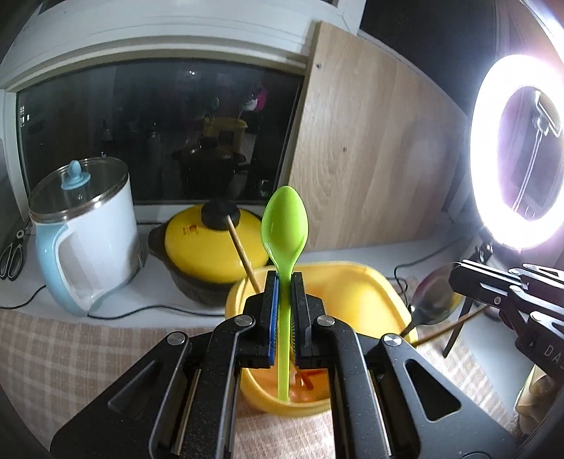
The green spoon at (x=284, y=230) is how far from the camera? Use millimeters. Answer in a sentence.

Its depth is about 130 millimeters.

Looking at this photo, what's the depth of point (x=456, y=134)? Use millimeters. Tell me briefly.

Roughly 432 millimeters from the viewpoint.

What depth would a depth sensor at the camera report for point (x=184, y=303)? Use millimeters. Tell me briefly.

263 millimeters.

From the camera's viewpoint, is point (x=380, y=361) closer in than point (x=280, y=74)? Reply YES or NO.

YES

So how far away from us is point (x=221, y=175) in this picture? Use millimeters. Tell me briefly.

412 millimeters or so.

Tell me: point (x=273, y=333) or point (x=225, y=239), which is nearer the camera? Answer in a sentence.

Pretty sure it's point (x=273, y=333).

